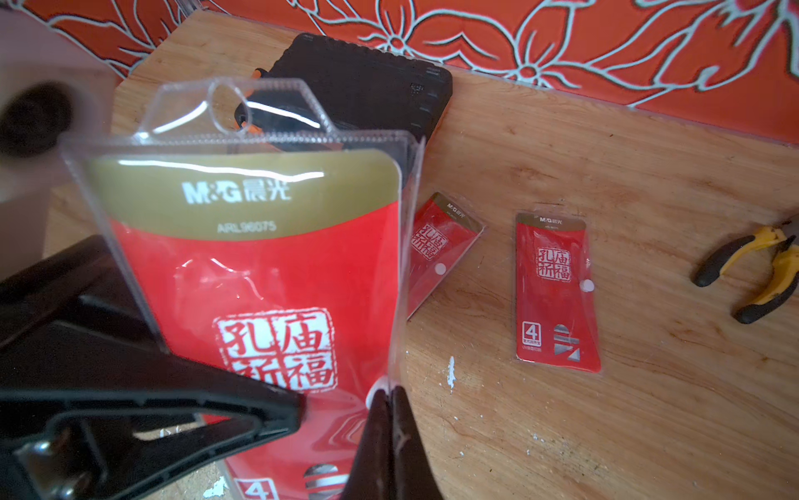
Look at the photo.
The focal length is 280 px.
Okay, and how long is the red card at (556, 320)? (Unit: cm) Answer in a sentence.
In the real world, the longest dimension of the red card at (556, 320) is about 16.4 cm.
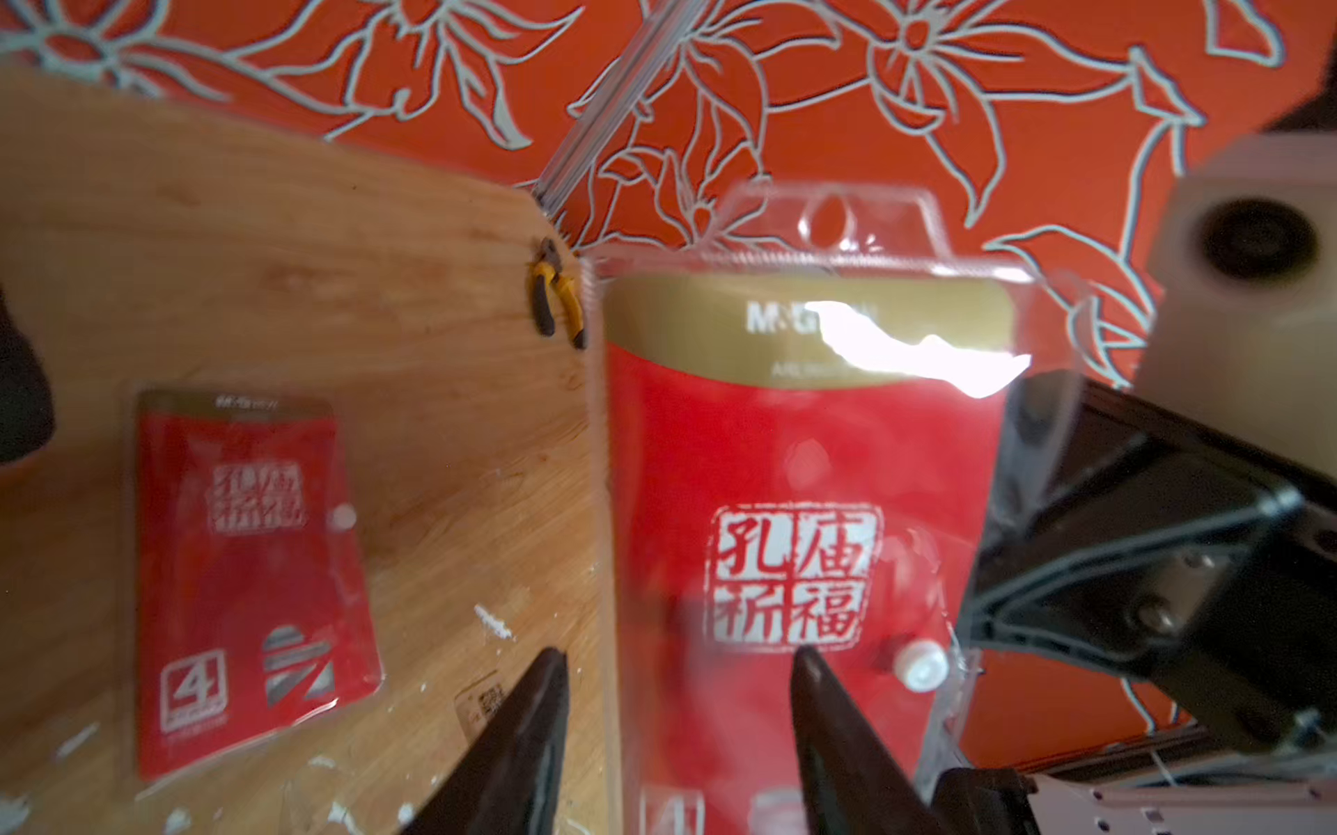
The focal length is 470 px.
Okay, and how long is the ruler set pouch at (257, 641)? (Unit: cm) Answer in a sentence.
In the real world, the longest dimension of the ruler set pouch at (257, 641) is about 15.9 cm.
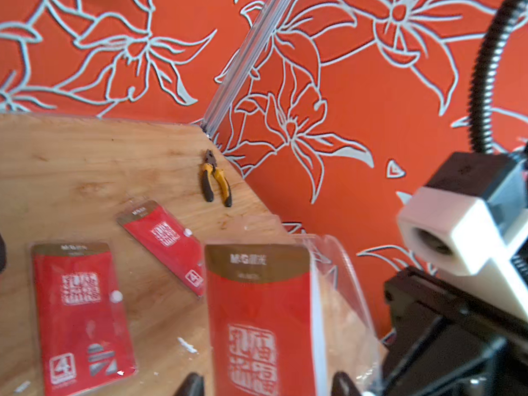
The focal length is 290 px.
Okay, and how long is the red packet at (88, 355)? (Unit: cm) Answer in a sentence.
In the real world, the longest dimension of the red packet at (88, 355) is about 16.0 cm.
